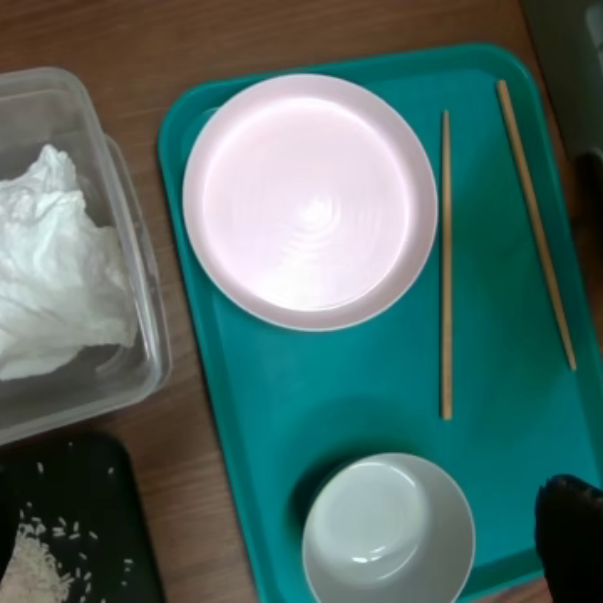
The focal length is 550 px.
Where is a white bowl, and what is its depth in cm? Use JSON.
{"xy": [391, 526], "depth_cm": 40.1}
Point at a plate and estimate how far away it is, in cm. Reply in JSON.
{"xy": [309, 175], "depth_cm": 40.9}
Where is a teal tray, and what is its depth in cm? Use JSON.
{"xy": [324, 396], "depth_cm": 40.5}
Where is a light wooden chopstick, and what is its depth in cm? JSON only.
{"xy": [503, 86], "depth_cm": 44.2}
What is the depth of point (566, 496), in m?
0.087
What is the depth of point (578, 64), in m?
0.424
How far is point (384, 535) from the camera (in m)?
0.401
